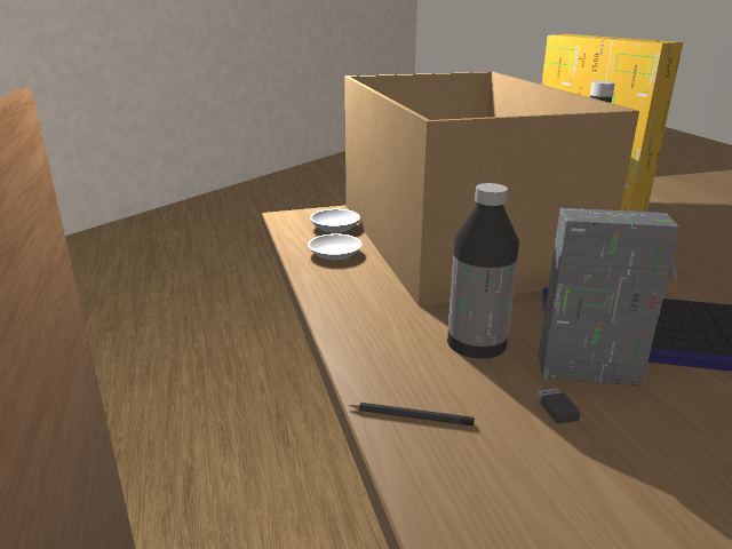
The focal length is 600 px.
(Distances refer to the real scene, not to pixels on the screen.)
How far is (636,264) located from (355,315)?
311 millimetres

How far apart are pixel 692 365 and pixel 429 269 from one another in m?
0.291

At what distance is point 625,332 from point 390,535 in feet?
0.945

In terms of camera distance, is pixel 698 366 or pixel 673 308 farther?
pixel 673 308

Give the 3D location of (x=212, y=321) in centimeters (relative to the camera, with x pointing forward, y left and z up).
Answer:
(255.1, 65.3, -20.2)

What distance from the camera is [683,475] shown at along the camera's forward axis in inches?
18.62

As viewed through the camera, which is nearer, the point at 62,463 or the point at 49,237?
the point at 62,463

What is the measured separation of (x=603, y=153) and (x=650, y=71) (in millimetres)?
220

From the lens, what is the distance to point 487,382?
58.4 cm

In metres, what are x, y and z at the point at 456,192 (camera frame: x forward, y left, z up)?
(0.675, -0.102, 0.092)

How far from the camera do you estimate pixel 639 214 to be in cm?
53.7

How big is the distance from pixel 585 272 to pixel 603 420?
13.2cm

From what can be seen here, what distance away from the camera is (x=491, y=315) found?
23.61 inches

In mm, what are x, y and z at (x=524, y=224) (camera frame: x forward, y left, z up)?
(716, -189, 59)

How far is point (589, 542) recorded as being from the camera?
0.415 m

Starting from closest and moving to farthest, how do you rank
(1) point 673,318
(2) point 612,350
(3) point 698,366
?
(2) point 612,350, (3) point 698,366, (1) point 673,318

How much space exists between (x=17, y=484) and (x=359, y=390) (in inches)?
14.32

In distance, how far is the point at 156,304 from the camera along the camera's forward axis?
2689 mm

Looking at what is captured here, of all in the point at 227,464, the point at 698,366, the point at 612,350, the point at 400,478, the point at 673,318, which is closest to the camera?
the point at 400,478

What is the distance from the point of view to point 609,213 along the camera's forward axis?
1.771 ft

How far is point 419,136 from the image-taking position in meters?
0.658

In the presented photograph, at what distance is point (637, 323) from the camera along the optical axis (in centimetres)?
55.2

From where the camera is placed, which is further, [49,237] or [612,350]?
[49,237]
